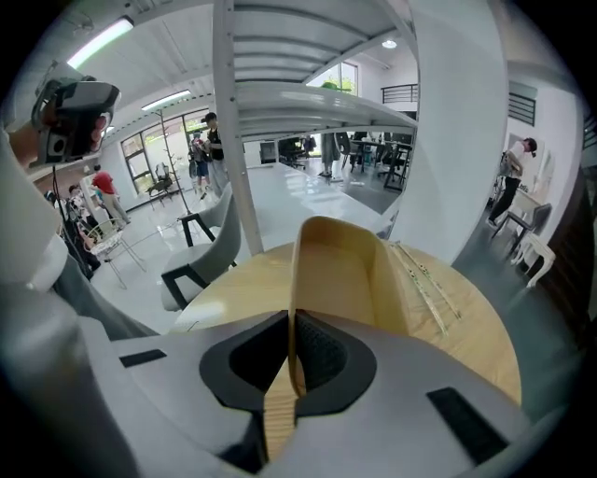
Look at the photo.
Input: How far is the spot at pixel (171, 228) from me, looking through this camera?
Output: 76.2in
Input: what is distance of the spot at pixel (315, 202) to the camera
Output: 29.1in
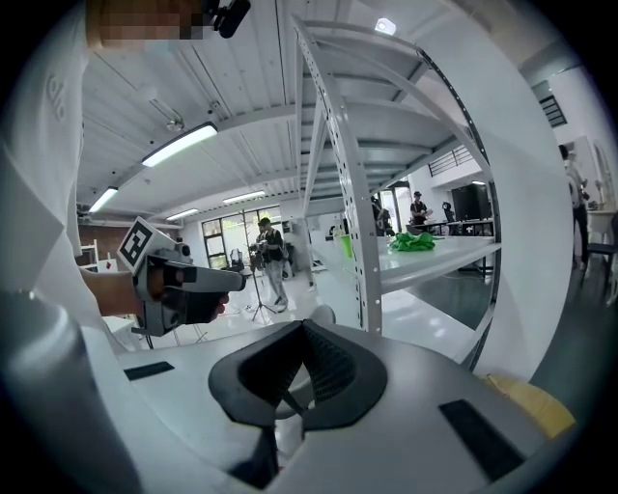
Input: How far is the spot at pixel (195, 141) from me, looking through this camera?
Output: 48.1in
Input: what is distance of the spot at pixel (324, 114) to the camera
Output: 9.6in
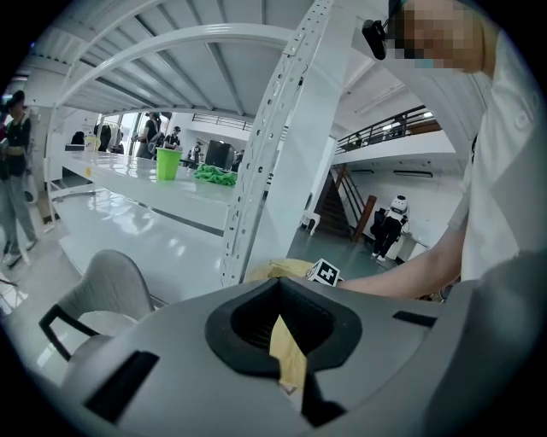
Input: How far is the spot at pixel (189, 136) from me, looking through this camera?
Output: 169.8in
Input: what is distance of the spot at pixel (234, 249) to the camera
Output: 10.1in
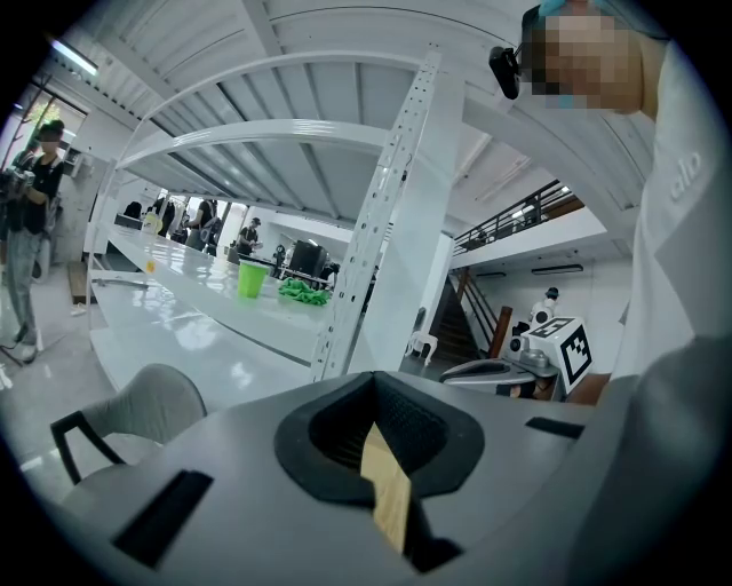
Input: How far is the spot at pixel (506, 243) from me, looking through this camera?
Output: 128.5in
Input: what is distance of the spot at pixel (232, 153) to the camera
Output: 16.3in
